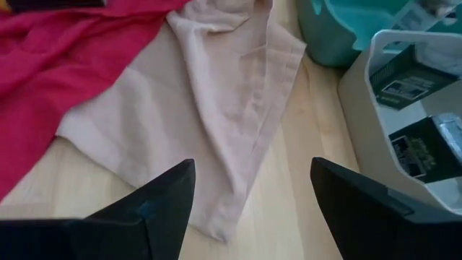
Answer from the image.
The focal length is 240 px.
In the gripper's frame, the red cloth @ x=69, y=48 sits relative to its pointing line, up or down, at 5 cm up.
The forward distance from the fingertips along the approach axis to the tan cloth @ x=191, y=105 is 17 cm.
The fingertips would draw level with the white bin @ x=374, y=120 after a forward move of 14 cm.
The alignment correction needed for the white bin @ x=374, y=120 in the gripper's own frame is 14 cm right and 2 cm down.
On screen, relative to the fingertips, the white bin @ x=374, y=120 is higher.
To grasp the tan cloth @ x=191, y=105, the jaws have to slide left.
